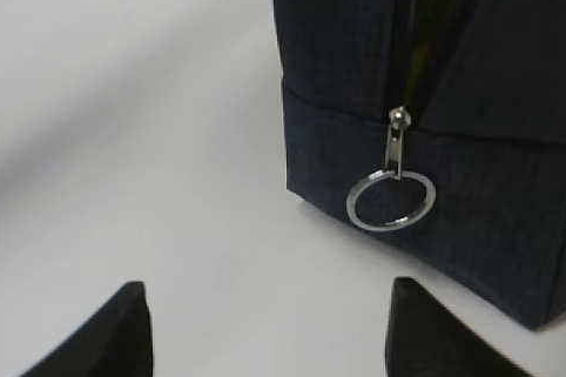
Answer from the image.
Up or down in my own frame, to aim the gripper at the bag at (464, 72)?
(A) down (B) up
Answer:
(B)
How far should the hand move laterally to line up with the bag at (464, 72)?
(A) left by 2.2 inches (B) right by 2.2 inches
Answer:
(B)
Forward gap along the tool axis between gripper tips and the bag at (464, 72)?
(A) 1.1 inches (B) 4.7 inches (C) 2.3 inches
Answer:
(C)
